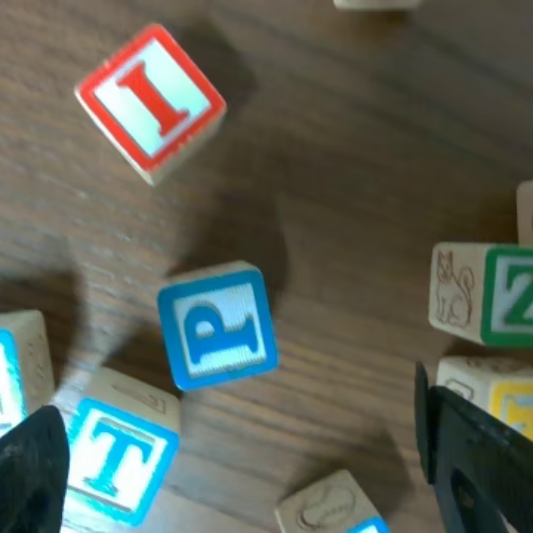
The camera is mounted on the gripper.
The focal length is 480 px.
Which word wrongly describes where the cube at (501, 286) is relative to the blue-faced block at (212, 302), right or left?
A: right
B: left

B: left

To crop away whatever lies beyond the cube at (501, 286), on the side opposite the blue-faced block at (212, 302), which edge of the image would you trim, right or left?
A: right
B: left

A: right

